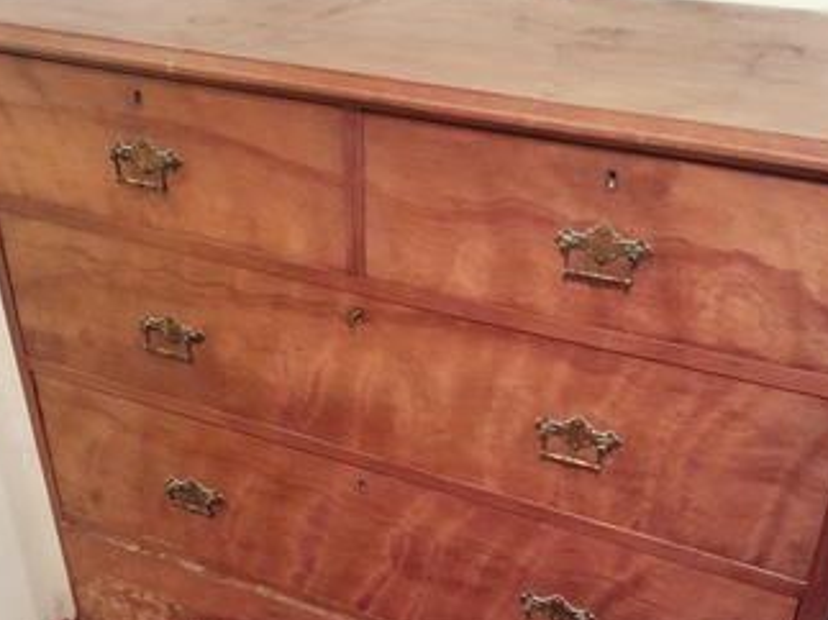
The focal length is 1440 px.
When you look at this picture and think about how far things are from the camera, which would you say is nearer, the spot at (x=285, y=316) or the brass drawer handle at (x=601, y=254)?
the brass drawer handle at (x=601, y=254)

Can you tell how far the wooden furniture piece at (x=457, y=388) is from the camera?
1.59 meters

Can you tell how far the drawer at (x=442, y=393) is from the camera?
1.61 meters

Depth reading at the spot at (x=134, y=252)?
1.71 meters

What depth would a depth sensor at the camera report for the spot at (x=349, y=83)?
1.47 meters

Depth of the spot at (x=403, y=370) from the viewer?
1.61 meters

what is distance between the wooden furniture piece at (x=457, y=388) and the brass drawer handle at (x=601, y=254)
0.25 meters

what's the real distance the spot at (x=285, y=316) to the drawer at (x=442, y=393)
0.21 meters

